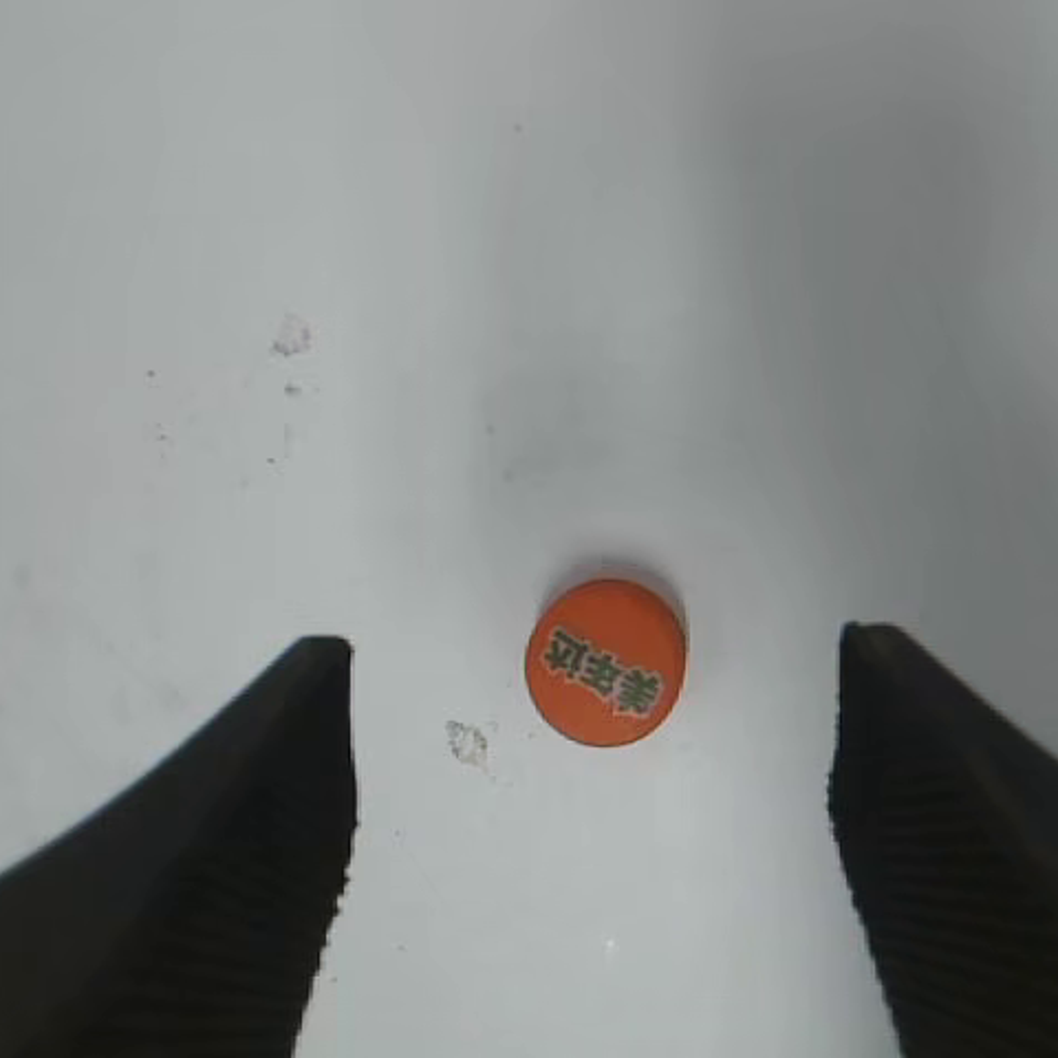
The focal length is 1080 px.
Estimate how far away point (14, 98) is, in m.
0.207
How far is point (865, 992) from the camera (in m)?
0.198
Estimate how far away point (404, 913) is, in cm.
20.8
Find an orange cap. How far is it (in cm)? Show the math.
Location: (605, 666)
Edges: (569, 737), (643, 589)
Apparent span = sqrt((643 - 569)**2 + (737 - 589)**2) = 165 px
True span ~ 2.9 cm
Depth = focal length * true span / apparent span = 1080 * 2.9 / 165 = 19.0 cm
